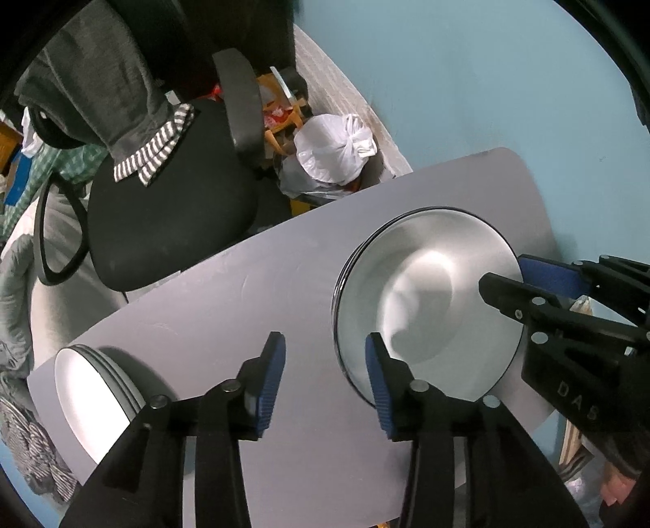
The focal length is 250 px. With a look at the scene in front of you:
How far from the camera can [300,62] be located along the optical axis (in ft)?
2.210

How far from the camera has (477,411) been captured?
64 mm

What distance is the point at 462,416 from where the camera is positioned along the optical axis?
64 millimetres

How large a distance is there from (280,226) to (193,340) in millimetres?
130

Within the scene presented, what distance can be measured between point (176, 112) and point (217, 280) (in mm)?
478

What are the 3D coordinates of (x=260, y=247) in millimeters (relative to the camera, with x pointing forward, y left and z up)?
(205, 54, 23)

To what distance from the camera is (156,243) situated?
0.421m

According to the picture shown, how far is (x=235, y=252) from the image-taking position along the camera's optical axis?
0.204 meters

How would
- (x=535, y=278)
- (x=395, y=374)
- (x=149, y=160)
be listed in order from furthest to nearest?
(x=149, y=160) > (x=535, y=278) > (x=395, y=374)

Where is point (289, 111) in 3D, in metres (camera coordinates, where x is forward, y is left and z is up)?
(0.593, 0.100, 0.463)

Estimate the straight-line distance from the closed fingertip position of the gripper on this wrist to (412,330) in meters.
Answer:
0.068

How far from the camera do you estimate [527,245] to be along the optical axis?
0.214m

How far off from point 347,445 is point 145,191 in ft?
1.925

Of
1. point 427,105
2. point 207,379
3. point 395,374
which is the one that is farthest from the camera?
point 427,105

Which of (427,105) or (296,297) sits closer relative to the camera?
(296,297)

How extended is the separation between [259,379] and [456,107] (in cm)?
41.5

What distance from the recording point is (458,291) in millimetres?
154

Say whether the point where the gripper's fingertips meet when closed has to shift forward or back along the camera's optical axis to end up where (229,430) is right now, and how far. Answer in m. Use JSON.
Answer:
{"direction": "back", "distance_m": 0.072}

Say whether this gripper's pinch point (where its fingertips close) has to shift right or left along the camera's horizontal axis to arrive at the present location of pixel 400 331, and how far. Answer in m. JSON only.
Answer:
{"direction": "right", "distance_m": 0.052}

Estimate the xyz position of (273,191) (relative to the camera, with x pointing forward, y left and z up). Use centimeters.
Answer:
(77.5, 16.8, 27.2)

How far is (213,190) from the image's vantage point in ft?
1.399

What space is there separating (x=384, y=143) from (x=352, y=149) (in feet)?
0.282

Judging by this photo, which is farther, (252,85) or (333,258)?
(252,85)

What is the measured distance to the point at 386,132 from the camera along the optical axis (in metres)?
0.510

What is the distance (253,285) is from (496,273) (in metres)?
0.181

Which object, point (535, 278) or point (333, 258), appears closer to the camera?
point (535, 278)

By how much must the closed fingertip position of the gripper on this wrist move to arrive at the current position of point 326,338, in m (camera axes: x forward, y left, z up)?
(0.074, -0.002, -0.019)
